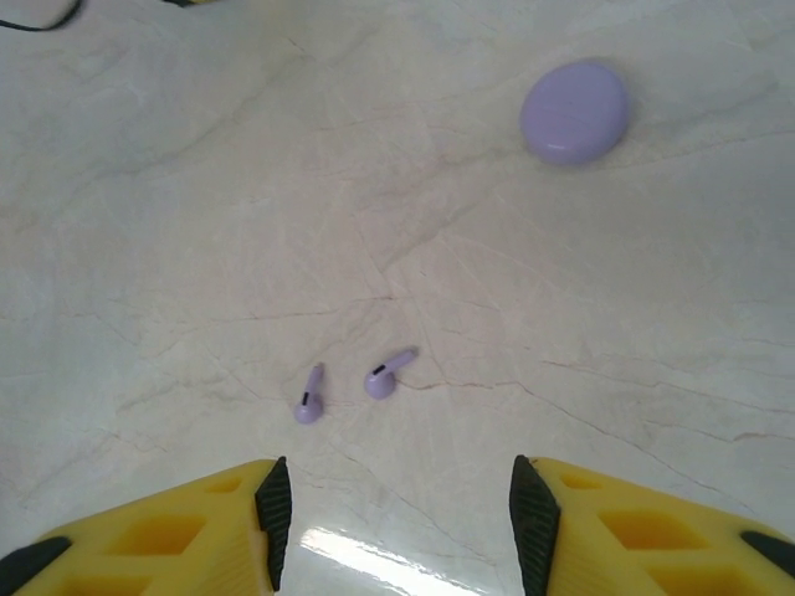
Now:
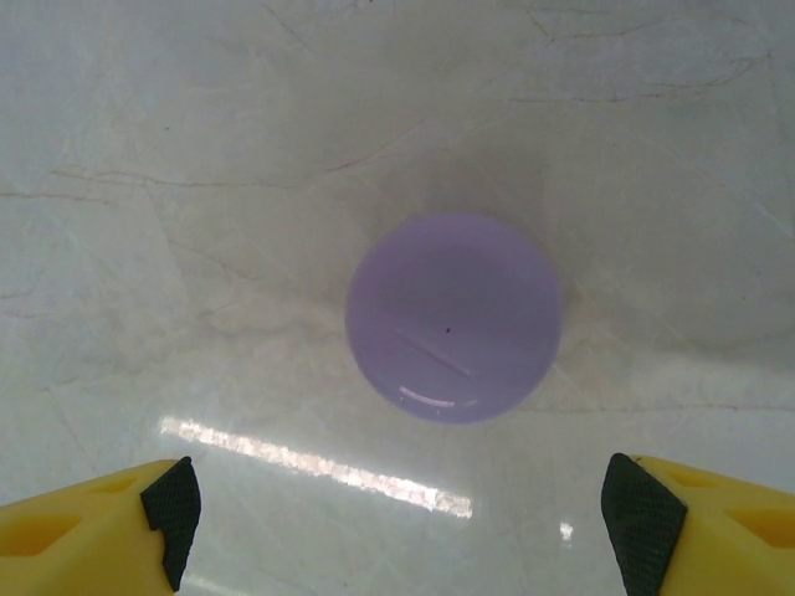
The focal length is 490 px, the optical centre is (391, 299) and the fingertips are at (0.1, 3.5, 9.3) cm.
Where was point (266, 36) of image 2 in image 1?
[479, 33]
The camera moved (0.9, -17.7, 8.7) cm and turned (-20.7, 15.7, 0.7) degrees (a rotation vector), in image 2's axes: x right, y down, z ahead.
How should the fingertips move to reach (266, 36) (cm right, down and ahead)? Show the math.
Same point in image 1: (479, 33)
Lens distortion: small
Without the rotation = (479, 33) rotated by (20.7, -15.7, -0.7) degrees = (343, -263)
Shift in y = -263 - 36 = -299 px
Pixels from centre = -263 - 299 = -562 px
Depth = (focal length * move down - pixels from centre * move ahead) / shift = (490 * (-17.7) - (-562) * 8.7) / (-299) = (-8673 - (-4889.4)) / (-299) = -3783.6 / (-299) = 12.7 cm
Right of the camera = (x - centre x) * depth / focal length = (266 - 391) * 12.7 / 490 = -3.2 cm
Down from the camera = (y - centre y) * depth / focal length = (36 - 299) * 12.7 / 490 = -6.8 cm
Offset = (right, down, depth) - fingertips = (-3.2, -6.8, 12.7) - (0.1, 3.5, 9.3) = (-3.3, -10.3, 3.4) cm
Is that point where the fingertips would close? no
